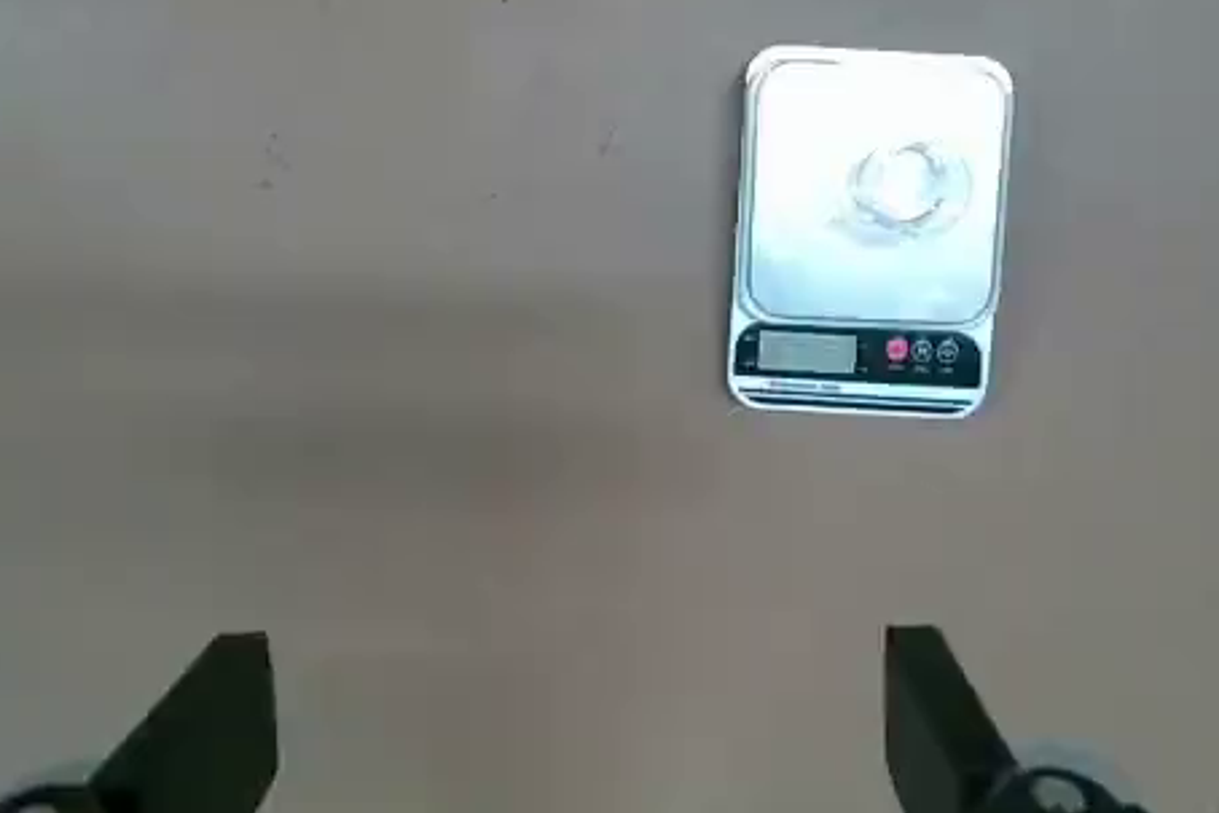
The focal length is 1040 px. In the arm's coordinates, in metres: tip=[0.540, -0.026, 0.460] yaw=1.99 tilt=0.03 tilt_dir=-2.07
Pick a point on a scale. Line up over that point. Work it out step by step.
Scale: at (871, 199)
Going straight down, the gripper lands at: (649, 295)
Error right in the picture ≈ 0.122 m
Error up in the picture ≈ 0.055 m
Picture right, in the arm's axes = (cos(yaw), sin(yaw)) = (cos(1.99), sin(1.99)) = (-0.407, 0.913)
Picture up, in the arm's axes = (-sin(yaw), cos(yaw)) = (-0.913, -0.407)
Move = error right × picture right + error up × picture up = 0.122 × (-0.407, 0.913) + 0.055 × (-0.913, -0.407) = (-0.100, 0.089) m
Goal = tip + move = (0.540, -0.026) + (-0.100, 0.089) = (0.440, 0.063) m
Length of the move = √((-0.100)² + 0.089²) = 0.134 m
Lined up to begin with (within 0.02 m)? 0.134 ≥ 0.02, so no
